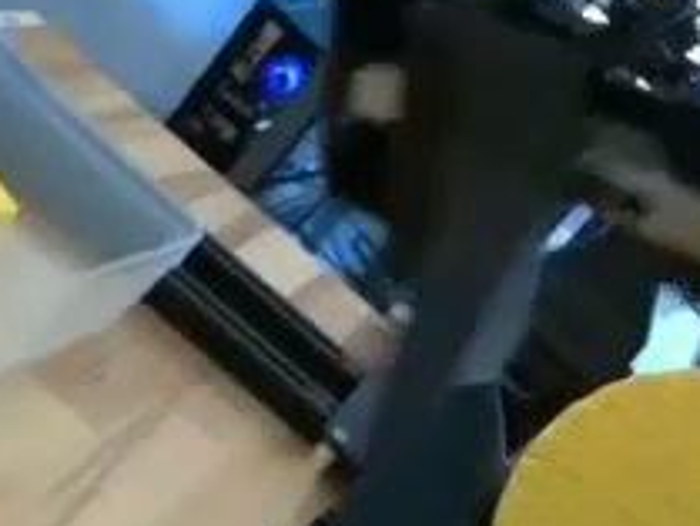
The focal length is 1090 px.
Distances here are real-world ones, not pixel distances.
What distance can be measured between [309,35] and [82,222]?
6.514 feet

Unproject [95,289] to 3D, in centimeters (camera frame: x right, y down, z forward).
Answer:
(-10.8, 1.2, 50.1)

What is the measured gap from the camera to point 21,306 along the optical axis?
0.473 metres

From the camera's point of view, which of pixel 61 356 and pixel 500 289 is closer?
pixel 500 289

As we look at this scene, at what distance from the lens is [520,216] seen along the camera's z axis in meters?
0.154

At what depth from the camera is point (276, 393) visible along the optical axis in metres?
0.595

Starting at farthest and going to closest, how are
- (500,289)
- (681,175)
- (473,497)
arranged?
(681,175) → (500,289) → (473,497)

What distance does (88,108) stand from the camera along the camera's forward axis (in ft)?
2.426

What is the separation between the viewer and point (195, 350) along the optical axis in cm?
59.6

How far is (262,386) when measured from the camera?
596 mm

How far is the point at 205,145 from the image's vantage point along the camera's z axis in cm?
249.0

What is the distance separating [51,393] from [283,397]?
0.132 metres

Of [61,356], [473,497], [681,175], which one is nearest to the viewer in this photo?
[473,497]

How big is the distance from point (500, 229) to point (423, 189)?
0.028m

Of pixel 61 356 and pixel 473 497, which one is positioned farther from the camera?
pixel 61 356

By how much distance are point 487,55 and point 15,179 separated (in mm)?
467

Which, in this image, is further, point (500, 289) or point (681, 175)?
point (681, 175)

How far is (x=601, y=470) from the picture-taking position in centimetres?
7.8

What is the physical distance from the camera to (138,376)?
55.0cm

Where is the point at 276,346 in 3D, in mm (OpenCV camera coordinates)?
(-38, 46, 612)

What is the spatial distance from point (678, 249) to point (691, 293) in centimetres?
1.1

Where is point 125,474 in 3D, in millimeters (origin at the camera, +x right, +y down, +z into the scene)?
(-94, 91, 492)

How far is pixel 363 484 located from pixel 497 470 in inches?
0.52
